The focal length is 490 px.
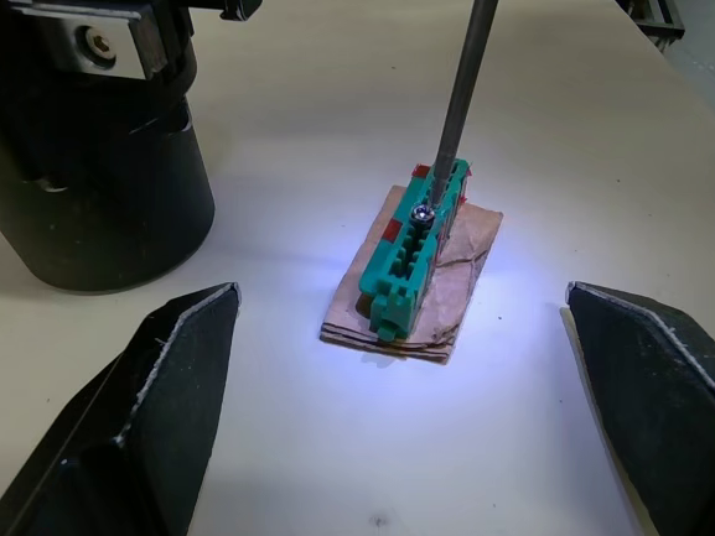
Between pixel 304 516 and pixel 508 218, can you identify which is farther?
pixel 508 218

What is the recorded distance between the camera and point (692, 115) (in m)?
0.157

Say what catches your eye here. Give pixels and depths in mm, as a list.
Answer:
- screw (424, 216): 100 mm
- green-and-tan block (412, 264): 94 mm

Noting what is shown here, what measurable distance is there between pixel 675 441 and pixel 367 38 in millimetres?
178

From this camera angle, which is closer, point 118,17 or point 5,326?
point 118,17

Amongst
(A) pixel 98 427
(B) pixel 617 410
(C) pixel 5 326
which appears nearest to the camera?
(A) pixel 98 427

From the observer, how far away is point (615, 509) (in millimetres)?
80

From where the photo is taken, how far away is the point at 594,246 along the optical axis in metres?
0.119

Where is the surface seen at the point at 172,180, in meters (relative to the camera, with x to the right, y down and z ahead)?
(-0.039, -0.019, 0.104)

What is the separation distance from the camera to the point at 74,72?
7.5 centimetres

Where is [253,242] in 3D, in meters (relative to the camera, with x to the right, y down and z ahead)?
(-0.026, -0.007, 0.121)

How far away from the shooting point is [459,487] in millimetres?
83

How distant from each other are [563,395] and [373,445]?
0.038m

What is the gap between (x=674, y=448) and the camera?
0.219 feet

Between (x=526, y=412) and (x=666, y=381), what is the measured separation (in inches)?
1.12

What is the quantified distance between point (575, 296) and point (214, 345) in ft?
0.239

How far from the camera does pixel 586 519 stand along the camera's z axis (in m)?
0.079

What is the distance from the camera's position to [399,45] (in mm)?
192
